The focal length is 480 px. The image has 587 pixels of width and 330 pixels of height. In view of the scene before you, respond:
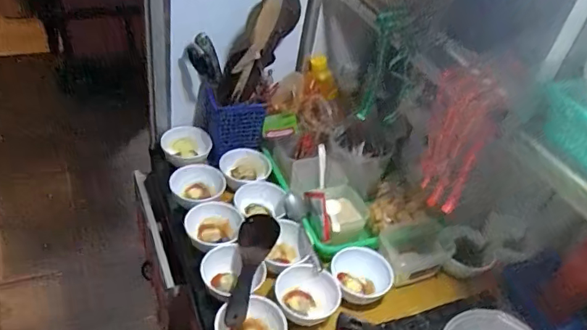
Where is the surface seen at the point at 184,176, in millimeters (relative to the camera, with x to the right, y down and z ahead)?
(-191, 19, 836)

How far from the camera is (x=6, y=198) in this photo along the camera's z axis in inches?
42.50

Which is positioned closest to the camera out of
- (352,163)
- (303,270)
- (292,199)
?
(303,270)

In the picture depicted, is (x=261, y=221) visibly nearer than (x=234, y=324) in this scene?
No

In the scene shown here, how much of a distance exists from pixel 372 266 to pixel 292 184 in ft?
0.706

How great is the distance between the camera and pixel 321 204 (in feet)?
2.513

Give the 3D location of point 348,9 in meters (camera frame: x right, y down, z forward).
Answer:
(0.099, -0.281, 0.889)

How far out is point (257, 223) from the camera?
0.748 m

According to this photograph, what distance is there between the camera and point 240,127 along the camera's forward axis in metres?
0.881

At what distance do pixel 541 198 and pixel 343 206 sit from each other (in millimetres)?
316

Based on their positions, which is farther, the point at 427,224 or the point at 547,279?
the point at 427,224

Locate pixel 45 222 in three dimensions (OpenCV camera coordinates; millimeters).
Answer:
(-575, 133, 1097)

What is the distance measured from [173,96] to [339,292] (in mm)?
479

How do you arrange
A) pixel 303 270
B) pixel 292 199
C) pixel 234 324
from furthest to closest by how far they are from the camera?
pixel 292 199, pixel 303 270, pixel 234 324

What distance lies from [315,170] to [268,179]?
88mm

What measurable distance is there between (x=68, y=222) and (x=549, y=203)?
986 millimetres

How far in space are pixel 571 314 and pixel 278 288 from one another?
0.439 m

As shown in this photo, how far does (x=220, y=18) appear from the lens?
99.5cm

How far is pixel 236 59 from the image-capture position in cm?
82.7

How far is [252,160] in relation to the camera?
89.0cm

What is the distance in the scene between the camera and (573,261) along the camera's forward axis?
723 millimetres

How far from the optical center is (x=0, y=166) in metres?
1.020

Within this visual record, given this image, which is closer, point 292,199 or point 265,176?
point 292,199
